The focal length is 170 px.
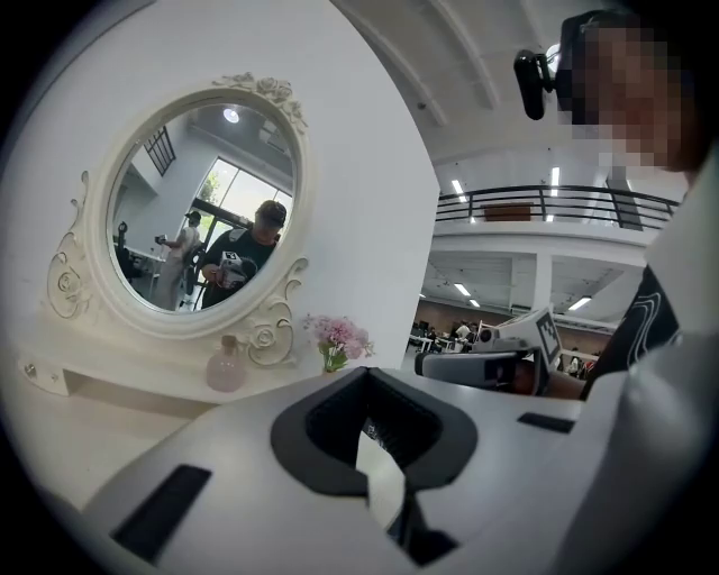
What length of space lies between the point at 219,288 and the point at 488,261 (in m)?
3.81

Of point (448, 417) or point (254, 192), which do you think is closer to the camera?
point (448, 417)

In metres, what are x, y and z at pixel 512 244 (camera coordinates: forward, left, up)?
(2.072, -2.346, 0.664)

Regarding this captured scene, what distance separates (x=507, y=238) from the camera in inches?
84.43

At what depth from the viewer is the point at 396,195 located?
721 millimetres

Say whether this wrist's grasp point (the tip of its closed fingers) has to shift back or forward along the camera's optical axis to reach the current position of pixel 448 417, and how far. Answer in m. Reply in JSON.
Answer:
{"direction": "back", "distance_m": 0.058}

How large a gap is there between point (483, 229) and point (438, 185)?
1.98 metres

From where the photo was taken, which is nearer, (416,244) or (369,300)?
(369,300)

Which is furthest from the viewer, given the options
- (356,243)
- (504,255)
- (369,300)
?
(504,255)

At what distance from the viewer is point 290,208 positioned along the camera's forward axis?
405 mm

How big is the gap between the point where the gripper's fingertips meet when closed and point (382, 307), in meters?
0.64

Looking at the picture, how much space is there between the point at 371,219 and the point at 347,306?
0.34 meters

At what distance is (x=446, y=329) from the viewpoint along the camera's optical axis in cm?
585.2

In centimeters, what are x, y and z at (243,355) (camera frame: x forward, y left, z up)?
(35.6, 29.5, -17.2)

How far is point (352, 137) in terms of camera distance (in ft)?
1.64

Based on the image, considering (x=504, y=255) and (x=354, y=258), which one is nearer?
(x=354, y=258)

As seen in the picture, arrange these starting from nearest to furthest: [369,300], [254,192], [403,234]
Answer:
[254,192], [369,300], [403,234]

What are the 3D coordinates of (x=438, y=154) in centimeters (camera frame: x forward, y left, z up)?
(285.0, -162.5, 280.1)

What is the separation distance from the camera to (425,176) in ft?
3.00

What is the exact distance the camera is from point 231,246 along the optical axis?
1.110 feet

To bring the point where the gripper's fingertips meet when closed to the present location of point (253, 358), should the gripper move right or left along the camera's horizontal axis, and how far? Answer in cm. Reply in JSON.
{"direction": "left", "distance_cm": 28.4}

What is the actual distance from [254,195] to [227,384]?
0.48 meters

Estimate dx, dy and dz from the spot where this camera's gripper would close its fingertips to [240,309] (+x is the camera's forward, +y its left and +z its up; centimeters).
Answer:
(22.8, 28.3, 0.2)

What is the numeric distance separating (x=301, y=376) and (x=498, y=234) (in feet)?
10.46

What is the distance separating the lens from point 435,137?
9.053 feet

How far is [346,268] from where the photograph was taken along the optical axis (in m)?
0.58

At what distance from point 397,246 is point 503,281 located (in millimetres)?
4361
